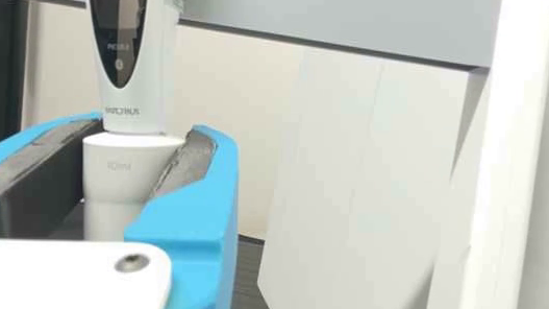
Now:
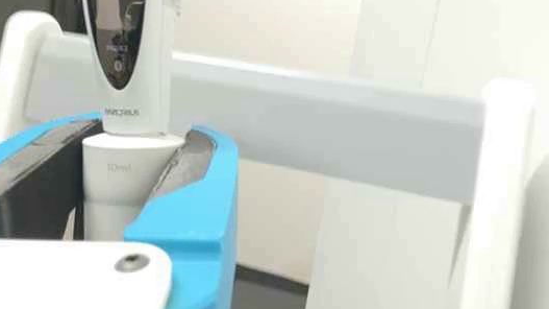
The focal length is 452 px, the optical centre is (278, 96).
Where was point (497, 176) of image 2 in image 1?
[521, 29]
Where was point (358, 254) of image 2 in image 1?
[325, 183]
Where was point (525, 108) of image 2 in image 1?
out of view
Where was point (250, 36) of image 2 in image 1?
out of view
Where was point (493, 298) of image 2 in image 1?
[515, 172]
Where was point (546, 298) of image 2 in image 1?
out of view
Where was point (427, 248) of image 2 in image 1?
[409, 159]
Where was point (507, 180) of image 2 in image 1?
[534, 32]
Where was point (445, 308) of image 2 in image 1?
[449, 197]
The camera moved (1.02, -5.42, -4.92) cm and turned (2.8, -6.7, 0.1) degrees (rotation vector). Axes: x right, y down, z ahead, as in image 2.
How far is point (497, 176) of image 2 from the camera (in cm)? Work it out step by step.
Same point in image 1: (521, 29)
Lens distortion: small
Corrected for the turn = (521, 29) rotated by (-2.8, 6.7, -0.1) degrees = (592, 47)
Disparity in y = 47 − 176 = -129 px
Pixels from centre = 47 − 96 = -49 px
Depth = (focal length × move down − pixels from centre × move ahead) / disparity = (452 × (-5.42) − (-49) × (-4.92)) / (-129) = (-2449.84 − 241.08) / (-129) = -2690.92 / (-129) = 20.9 cm
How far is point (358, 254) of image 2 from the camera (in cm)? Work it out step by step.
Same point in image 1: (325, 183)
Lens distortion: small
Corrected for the turn = (325, 183) rotated by (-2.8, 6.7, -0.1) degrees = (380, 208)
Disparity in y = 208 − 254 = -46 px
Pixels from centre = 208 − 96 = 112 px
Depth = (focal length × move down − pixels from centre × move ahead) / disparity = (452 × (-5.42) − 112 × (-4.92)) / (-46) = (-2449.84 − (-551.04)) / (-46) = -1898.8 / (-46) = 41.3 cm
